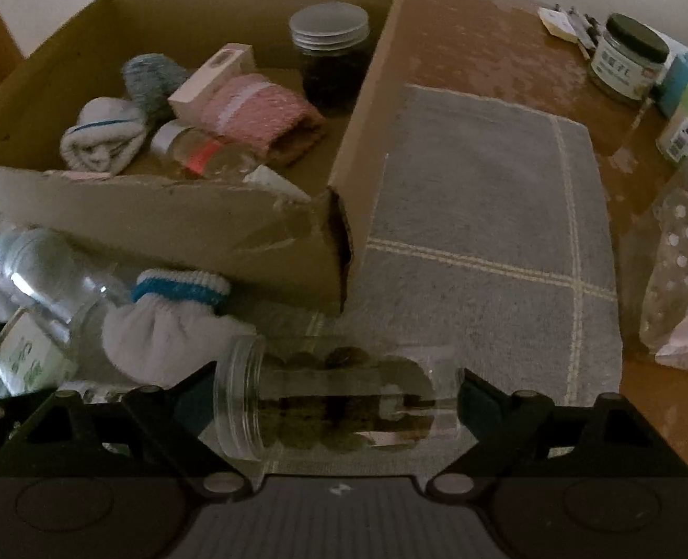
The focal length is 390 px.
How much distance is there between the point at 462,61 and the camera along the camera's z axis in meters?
0.313

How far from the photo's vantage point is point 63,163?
275 millimetres

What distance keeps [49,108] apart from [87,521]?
0.346 metres

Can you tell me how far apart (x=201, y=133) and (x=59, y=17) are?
69.60 inches

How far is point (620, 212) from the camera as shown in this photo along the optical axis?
0.761 ft

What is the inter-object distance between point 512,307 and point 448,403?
11.3 centimetres

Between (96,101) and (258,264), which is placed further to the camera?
(96,101)

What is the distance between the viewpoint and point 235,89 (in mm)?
247

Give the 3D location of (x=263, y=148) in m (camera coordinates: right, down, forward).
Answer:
(-0.049, -0.080, 0.225)

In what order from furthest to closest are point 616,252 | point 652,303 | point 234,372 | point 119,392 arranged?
point 616,252 > point 652,303 > point 119,392 > point 234,372

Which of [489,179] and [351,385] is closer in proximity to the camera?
[351,385]

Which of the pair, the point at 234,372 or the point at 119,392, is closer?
the point at 234,372

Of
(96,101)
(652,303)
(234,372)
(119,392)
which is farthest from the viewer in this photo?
(96,101)

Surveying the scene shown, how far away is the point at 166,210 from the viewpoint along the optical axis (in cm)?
13.5

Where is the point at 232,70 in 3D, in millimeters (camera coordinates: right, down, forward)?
(-86, -161, 261)

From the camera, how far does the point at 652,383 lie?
0.580 feet

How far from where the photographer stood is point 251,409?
0.107m

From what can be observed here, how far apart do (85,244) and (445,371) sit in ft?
0.691

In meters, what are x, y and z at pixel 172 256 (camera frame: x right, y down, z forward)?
(-0.084, -0.011, 0.178)

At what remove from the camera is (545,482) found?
5.1 cm

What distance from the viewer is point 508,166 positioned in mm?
248

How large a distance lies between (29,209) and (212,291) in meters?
0.131

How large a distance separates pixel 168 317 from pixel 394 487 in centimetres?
15.0
